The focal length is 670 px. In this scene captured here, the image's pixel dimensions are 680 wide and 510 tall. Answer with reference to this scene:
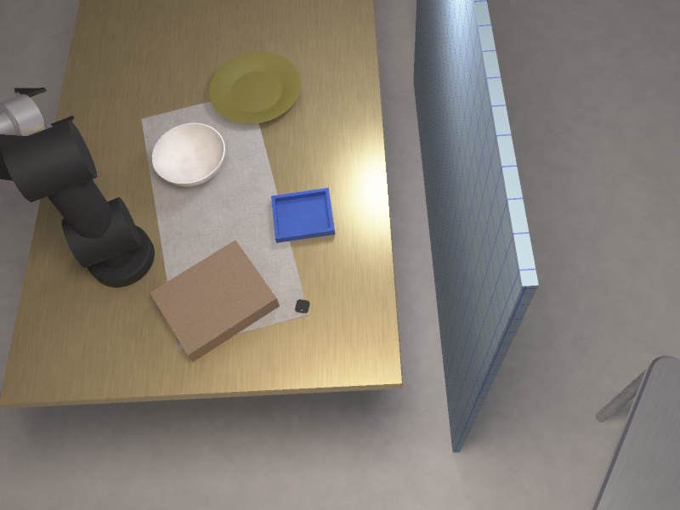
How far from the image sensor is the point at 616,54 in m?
2.365

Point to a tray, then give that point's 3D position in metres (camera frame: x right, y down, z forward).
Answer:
(303,215), at (-0.077, -0.083, 1.409)

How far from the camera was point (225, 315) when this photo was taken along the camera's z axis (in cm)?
127.7

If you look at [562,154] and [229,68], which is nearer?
[229,68]

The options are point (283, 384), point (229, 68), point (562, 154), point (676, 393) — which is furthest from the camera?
point (562, 154)

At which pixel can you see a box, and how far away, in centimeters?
(214, 300), 129.3 centimeters

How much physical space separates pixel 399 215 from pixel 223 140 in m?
0.822

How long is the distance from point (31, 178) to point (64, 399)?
439mm

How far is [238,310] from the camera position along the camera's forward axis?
1.280 meters

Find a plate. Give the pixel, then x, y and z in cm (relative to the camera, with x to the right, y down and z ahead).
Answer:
(254,87), at (-20.0, -39.0, 157.4)

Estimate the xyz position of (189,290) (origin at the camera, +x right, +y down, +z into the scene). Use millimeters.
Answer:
(-291, 68, 1306)

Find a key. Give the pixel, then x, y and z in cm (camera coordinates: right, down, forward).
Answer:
(303, 303), at (-7.2, 9.6, 131.8)

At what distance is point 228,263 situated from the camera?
4.353ft

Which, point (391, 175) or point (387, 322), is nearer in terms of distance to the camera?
point (387, 322)

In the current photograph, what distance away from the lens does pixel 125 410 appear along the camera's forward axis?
1.906 m

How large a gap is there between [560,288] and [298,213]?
3.114 feet

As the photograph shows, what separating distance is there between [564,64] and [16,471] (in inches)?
85.08

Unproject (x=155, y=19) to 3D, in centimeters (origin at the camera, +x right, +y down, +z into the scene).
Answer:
(-46.8, -59.5, 170.5)

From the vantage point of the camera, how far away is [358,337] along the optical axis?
128.3cm

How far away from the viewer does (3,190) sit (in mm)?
2281

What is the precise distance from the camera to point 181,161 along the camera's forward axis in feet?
4.894
